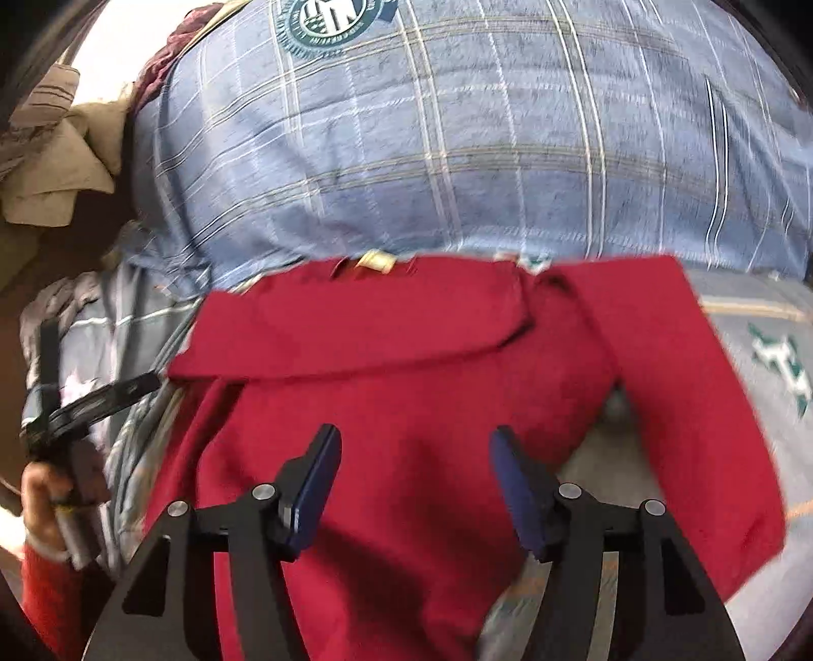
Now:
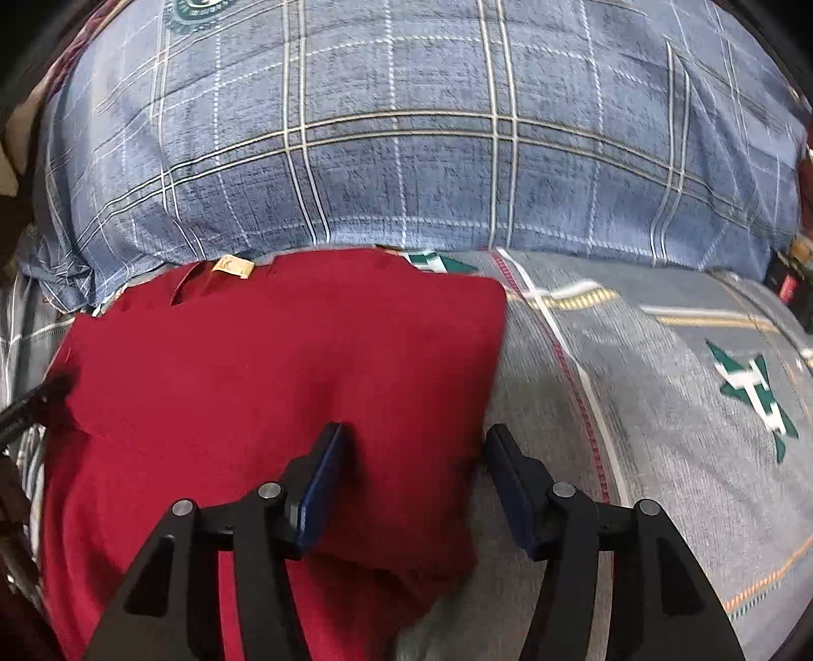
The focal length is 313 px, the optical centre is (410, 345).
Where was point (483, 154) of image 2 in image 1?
[581, 183]
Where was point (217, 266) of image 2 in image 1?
[361, 262]
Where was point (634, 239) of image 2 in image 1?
[693, 247]
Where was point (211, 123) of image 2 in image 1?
[354, 143]
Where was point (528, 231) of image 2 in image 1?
[614, 242]
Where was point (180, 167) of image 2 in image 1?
[325, 177]
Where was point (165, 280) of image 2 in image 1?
[306, 272]
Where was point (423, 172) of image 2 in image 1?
[538, 196]
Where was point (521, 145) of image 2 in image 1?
[608, 176]
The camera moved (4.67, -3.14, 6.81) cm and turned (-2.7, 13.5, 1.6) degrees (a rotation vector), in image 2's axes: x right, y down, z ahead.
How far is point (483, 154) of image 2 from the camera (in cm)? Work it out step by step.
Match in image 1: (581, 183)
Lens distortion: too large to triangulate
Estimated depth: about 19.0 cm
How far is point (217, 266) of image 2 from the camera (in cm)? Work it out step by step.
Match in image 1: (361, 262)
Lens distortion: too large to triangulate
Estimated depth: about 23.0 cm
